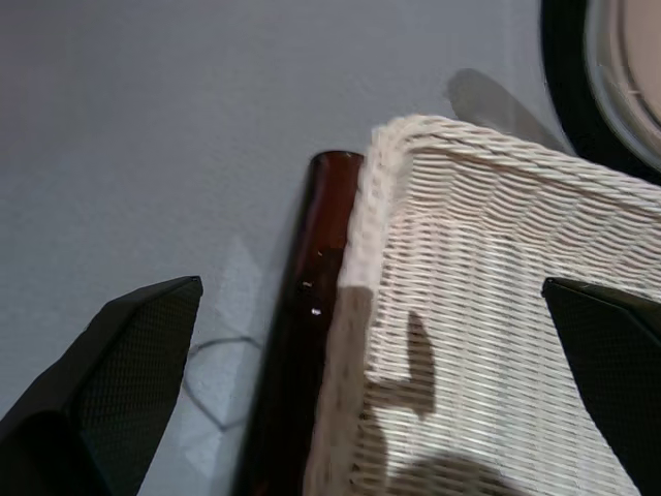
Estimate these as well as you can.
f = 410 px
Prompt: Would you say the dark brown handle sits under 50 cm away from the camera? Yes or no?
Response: yes

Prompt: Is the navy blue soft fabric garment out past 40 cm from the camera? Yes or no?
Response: No navy blue soft fabric garment in view, so I can't say.

